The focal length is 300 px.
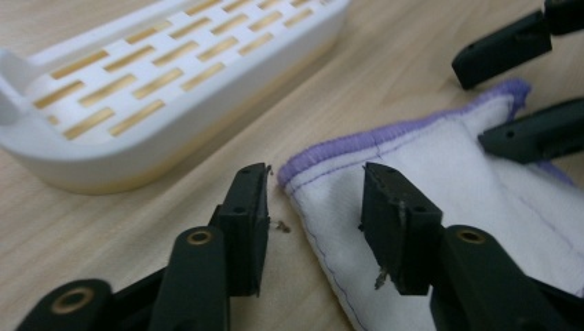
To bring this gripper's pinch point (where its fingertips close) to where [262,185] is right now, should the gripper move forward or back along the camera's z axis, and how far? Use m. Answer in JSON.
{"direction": "back", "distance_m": 0.026}

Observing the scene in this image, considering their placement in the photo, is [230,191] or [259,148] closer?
[230,191]

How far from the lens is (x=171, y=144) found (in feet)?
0.337

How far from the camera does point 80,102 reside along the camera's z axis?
108 millimetres

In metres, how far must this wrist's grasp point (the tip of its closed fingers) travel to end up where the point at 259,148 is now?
0.030

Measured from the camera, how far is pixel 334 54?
163 millimetres

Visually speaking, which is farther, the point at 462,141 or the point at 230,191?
the point at 462,141

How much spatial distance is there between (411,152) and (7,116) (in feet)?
0.422

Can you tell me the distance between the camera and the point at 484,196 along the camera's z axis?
0.102 metres

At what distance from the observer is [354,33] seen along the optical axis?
0.175 meters

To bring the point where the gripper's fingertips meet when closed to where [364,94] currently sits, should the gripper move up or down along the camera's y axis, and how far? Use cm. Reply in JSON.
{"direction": "up", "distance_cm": 4.4}

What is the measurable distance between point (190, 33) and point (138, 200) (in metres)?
0.078

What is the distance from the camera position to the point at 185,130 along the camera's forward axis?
0.342ft

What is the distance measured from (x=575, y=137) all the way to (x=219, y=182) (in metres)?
0.138

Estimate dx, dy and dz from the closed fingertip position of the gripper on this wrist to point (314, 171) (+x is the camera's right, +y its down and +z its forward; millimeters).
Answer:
(-1, -5, 1)

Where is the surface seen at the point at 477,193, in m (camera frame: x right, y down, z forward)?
(0.064, 0.010, 0.103)

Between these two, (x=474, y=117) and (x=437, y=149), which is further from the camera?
(x=474, y=117)

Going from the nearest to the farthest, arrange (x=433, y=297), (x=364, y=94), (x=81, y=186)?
(x=433, y=297), (x=81, y=186), (x=364, y=94)

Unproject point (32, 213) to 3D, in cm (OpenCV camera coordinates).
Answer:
(-8.6, 1.6, 9.9)

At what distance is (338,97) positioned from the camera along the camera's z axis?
147mm

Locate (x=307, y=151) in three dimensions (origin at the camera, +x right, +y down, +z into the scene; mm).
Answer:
(6, -6, 120)

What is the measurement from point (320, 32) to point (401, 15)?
8.5cm

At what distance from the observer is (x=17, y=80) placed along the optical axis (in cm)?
10.2

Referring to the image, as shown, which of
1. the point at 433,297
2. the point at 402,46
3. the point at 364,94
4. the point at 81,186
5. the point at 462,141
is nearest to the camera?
the point at 433,297

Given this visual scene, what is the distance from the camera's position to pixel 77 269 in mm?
93

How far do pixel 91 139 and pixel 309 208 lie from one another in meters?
0.079

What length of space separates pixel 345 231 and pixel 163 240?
62mm
